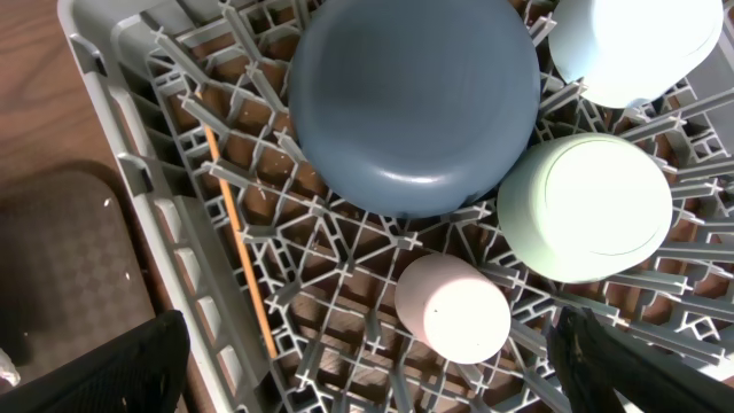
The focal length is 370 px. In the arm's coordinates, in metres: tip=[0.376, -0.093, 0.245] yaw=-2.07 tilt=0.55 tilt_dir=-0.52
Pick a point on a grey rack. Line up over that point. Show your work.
Grey rack: pixel (158, 62)
Where the gripper would land: (362, 276)
Offset right in the image ~ -0.191 m
Offset up in the image ~ 0.196 m
Image right, in the arm's axes = (cos(yaw), sin(yaw)) = (cos(-2.07), sin(-2.07)) = (-0.479, -0.878)
Image up, in the arm's axes = (-sin(yaw), cos(yaw)) = (0.878, -0.479)
Move = offset right * image right + offset up * image up = -0.191 * (-0.479, -0.878) + 0.196 * (0.878, -0.479) = (0.264, 0.074) m
Goal = tip + move = (0.376, -0.093) + (0.264, 0.074) = (0.640, -0.019) m
Length of the move = sqrt(0.264**2 + 0.074**2) = 0.274 m
Lined up already (within 0.02 m)? 0.274 >= 0.02, so no
